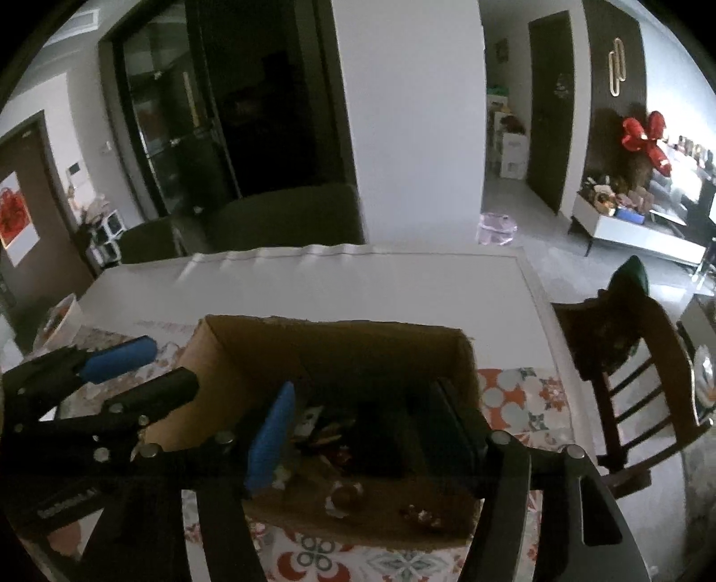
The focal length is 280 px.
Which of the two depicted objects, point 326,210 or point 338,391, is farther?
point 326,210

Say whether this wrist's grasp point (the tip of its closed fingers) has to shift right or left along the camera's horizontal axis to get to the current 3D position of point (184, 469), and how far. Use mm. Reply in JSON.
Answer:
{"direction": "left", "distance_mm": 56}

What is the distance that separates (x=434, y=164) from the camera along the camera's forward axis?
3.588 feet

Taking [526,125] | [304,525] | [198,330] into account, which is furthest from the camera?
[526,125]

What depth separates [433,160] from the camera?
107.6 cm

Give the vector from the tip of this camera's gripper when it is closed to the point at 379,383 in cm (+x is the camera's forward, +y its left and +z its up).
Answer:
(12.1, -1.5, -3.3)

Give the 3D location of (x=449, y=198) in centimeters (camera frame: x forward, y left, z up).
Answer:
(120.3, -41.7, 52.3)

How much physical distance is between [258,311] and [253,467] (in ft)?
1.369

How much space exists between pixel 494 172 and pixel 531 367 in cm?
350.4

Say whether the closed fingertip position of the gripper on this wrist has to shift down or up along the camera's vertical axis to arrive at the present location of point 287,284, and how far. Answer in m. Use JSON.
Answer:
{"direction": "up", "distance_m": 0.080}

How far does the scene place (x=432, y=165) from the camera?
109.7 centimetres

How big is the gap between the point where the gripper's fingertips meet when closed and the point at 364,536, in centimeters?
8.1

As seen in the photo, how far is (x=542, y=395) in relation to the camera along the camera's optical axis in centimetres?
28.3

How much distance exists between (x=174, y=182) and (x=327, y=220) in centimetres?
155.8

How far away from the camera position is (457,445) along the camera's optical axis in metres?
0.077

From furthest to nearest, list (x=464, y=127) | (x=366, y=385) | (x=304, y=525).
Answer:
1. (x=464, y=127)
2. (x=366, y=385)
3. (x=304, y=525)

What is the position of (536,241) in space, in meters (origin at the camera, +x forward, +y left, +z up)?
(1.773, -1.335, 0.510)

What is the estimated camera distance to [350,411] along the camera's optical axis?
283mm

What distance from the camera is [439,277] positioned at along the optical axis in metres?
0.466

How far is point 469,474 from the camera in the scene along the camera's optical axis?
0.066 m

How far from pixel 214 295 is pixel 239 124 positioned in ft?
3.966

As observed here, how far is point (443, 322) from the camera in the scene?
1.289ft

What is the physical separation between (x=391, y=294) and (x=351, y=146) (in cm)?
94.0

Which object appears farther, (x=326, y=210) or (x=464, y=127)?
(x=464, y=127)

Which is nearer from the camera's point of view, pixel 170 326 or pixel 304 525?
pixel 304 525

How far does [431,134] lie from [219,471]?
49.99 inches

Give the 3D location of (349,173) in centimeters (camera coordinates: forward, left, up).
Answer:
(117.3, 5.8, 62.3)
